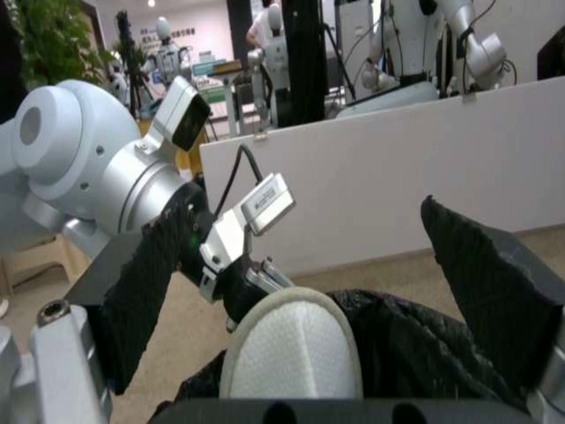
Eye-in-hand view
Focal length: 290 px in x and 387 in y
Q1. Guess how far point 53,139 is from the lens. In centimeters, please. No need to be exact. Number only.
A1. 22

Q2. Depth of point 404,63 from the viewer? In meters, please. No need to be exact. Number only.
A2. 1.34

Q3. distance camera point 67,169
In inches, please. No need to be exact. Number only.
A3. 9

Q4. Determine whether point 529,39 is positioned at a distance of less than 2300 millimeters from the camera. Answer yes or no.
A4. Yes.

